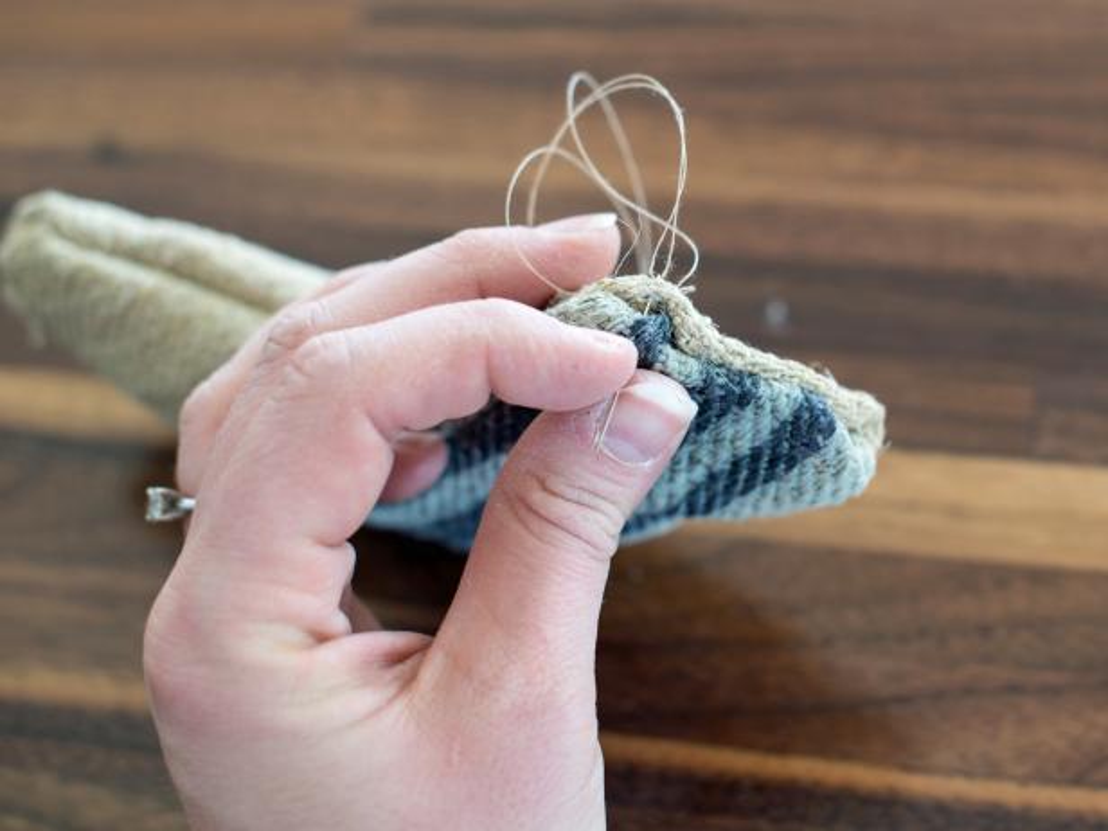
Question: How far back from the lens is the blue striped fabric at [704, 472]? Reply in plain English.
Answer: From the viewpoint of this photo, the blue striped fabric at [704, 472] is 30.7 cm away.

